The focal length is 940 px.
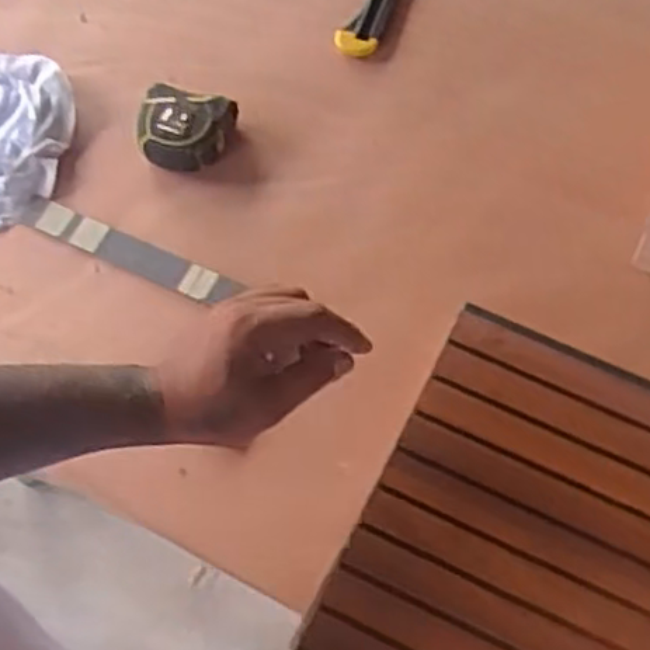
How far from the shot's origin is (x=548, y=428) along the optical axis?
2.138ft

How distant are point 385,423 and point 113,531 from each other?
38.41 inches

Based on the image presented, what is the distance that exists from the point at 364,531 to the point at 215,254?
0.275 meters

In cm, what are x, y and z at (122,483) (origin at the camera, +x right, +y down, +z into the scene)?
(-15.0, 11.9, 70.4)

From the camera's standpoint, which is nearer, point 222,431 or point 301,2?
point 222,431

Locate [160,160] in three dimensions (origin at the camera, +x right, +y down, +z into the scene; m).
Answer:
(-0.140, -0.140, 0.820)

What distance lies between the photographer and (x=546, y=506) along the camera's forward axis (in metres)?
0.631

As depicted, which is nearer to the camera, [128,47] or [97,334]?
[97,334]

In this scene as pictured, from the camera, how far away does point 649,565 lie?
609 mm

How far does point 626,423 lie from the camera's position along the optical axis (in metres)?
0.648

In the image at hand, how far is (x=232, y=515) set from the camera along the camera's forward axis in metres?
0.704

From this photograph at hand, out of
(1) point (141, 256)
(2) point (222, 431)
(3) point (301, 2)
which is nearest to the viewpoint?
(2) point (222, 431)

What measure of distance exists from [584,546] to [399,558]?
0.126m

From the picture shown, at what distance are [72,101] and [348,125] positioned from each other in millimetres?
243

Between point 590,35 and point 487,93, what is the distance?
121mm

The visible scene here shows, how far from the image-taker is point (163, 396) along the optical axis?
58.4 centimetres

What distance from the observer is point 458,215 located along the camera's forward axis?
786 mm

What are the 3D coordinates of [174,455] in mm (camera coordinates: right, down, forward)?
(-112, 98, 708)

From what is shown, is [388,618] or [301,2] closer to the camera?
[388,618]

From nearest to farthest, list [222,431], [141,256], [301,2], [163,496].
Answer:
[222,431]
[163,496]
[141,256]
[301,2]

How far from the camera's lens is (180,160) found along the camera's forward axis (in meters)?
0.813

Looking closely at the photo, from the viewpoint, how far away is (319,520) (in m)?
0.699

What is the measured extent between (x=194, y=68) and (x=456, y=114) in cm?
24.2
